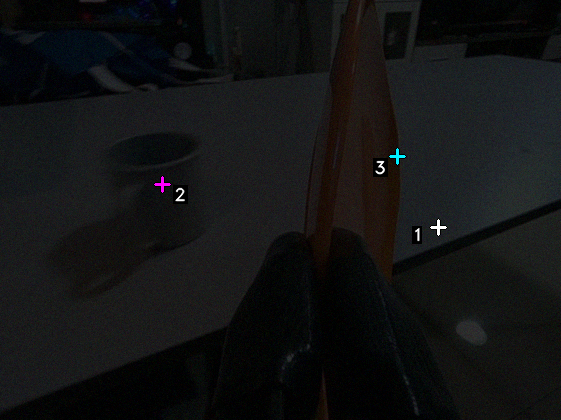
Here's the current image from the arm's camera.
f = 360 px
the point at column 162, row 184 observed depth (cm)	27.7
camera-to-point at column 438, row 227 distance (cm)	33.3
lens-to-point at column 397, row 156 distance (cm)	22.3
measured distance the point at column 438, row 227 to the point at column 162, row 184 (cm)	24.8
